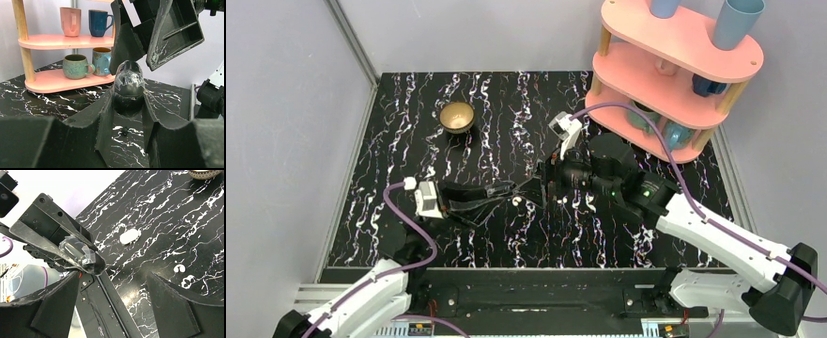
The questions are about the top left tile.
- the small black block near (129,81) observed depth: 11.2 cm
